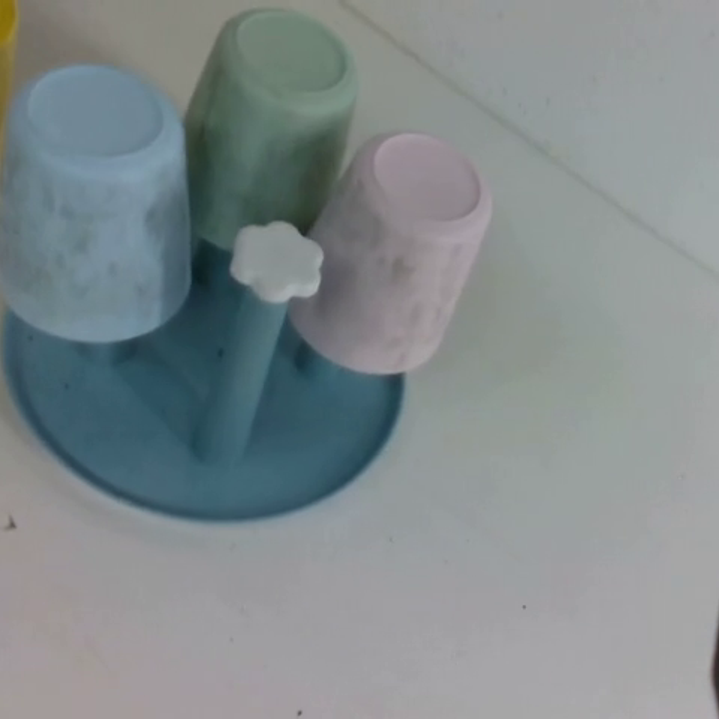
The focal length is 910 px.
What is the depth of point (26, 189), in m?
0.305
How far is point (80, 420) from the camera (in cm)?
39.7
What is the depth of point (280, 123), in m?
0.357
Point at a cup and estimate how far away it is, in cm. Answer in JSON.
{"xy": [403, 225], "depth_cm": 33.7}
